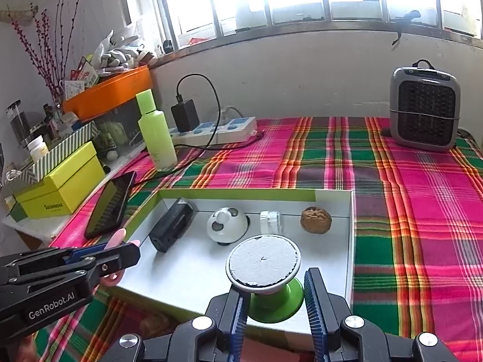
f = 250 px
With x increasing rightward, is the step dx from the bumpy walnut to the image centre positive? no
Placing a thin print of this photo face up on a lightbox and looking down, which side would the bumpy walnut appear on: left or right? right
